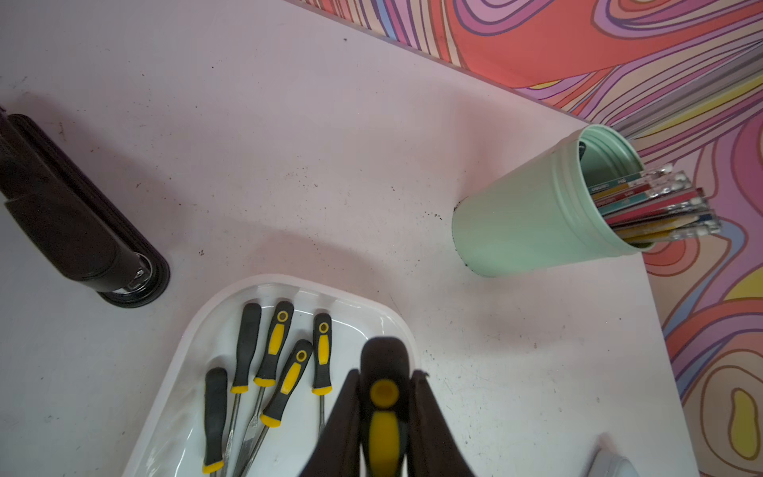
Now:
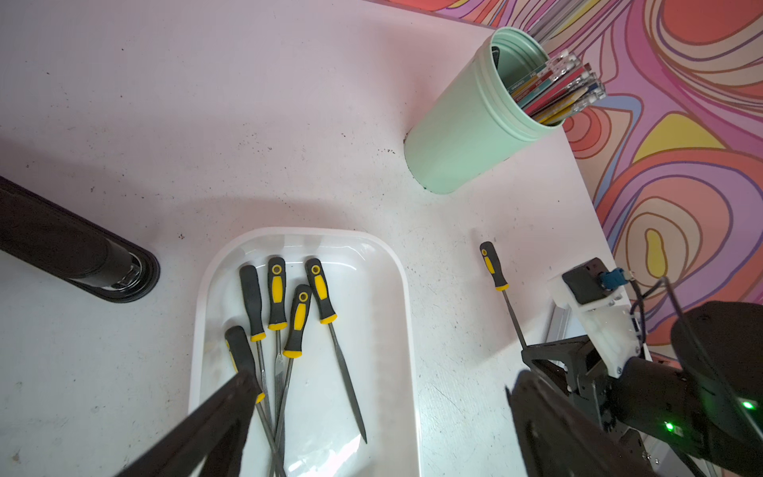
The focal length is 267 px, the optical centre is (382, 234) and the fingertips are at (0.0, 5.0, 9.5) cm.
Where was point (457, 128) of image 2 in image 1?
[518, 216]
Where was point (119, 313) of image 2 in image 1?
[114, 317]
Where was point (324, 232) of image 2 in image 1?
[340, 295]
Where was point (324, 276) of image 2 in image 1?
[331, 338]
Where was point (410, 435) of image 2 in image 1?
out of view
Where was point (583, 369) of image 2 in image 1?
out of view
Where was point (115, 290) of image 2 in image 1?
[118, 293]
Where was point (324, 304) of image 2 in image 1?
[321, 370]
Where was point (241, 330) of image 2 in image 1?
[224, 375]
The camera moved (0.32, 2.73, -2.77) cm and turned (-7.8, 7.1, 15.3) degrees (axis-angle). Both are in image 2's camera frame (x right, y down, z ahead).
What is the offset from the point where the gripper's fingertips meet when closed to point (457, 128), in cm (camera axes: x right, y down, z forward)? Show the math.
In image 1: (518, 216)
Lens distortion: small, but non-square pixels can throw off triangulation
Depth by eye ≈ 28.1 cm
Right of the camera ≈ 7.9 cm
Down from the camera ≈ -10.4 cm
Offset = (right, down, depth) − fingertips = (7.9, -10.4, 28.1) − (0.0, 5.0, 9.5) = (7.9, -15.4, 18.6) cm
Would the fingertips close on that exact spot? no
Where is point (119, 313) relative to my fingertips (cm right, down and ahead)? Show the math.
In image 1: (114, 317)
Lens distortion: small
Corrected for the turn = (114, 317) rotated by (7.8, -7.1, -15.3) degrees = (87, 364)
Parallax in y = 364 − 313 = 51 px
Pixels from centre = 364 − 234 = 130 px
Depth = (focal length × move down − pixels from centre × move ahead) / parallax = (267 × 2.73 − 130 × (-2.77)) / 51 = (728.91 − (-360.1)) / 51 = 1089.01 / 51 = 21.4 cm
Right of the camera ≈ -21.2 cm
Down from the camera ≈ 5.9 cm
Offset = (right, down, depth) − fingertips = (-21.2, 5.9, 21.4) − (0.0, 5.0, 9.5) = (-21.2, 0.9, 11.9) cm
Would the fingertips close on that exact spot? no
